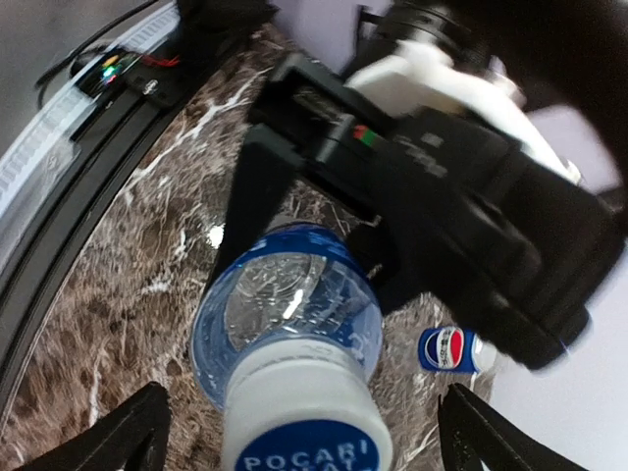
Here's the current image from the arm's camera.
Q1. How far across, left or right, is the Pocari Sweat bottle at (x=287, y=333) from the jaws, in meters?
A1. 0.004 m left

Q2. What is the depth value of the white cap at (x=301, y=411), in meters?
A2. 0.046 m

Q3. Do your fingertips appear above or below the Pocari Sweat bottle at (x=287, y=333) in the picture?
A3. below

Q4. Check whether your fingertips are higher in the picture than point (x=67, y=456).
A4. yes

